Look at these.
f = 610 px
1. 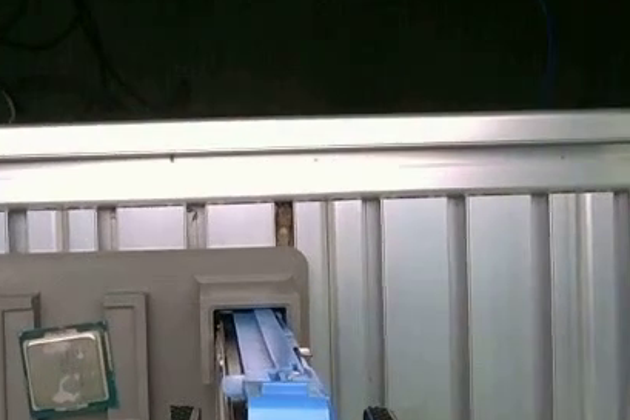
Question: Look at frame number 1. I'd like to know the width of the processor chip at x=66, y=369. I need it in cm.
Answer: 3.6

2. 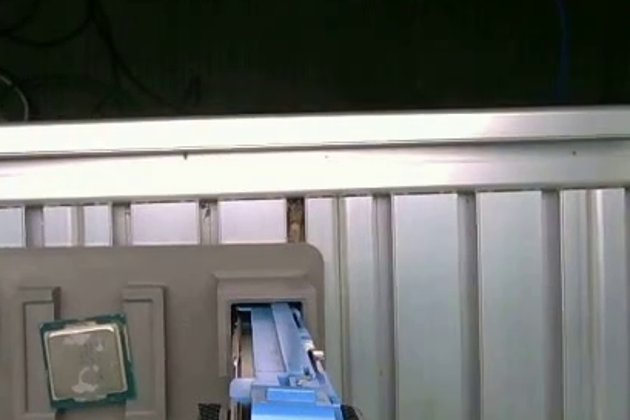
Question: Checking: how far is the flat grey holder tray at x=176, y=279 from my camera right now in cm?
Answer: 27.2

